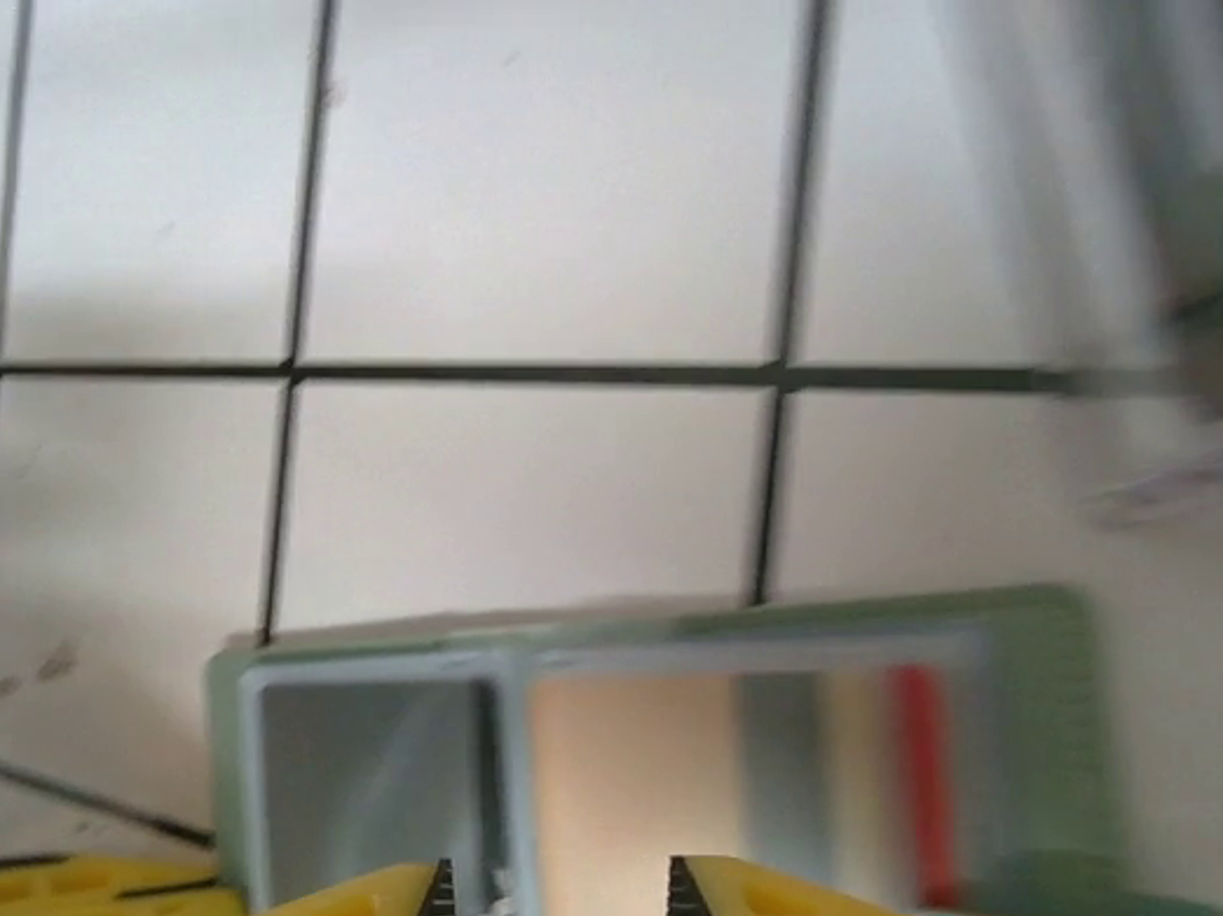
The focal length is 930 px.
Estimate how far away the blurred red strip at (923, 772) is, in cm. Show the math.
True size ≈ 3.4 cm
Edge pixels: (915, 667), (935, 905)
Size in the image = √((935 - 915)² + (905 - 667)²) = 239 px
Distance = focal length · true size / size in the image = 930 · 3.4 / 239 = 13.2 cm
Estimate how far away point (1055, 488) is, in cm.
12.6
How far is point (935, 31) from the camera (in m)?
0.13
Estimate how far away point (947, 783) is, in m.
0.13
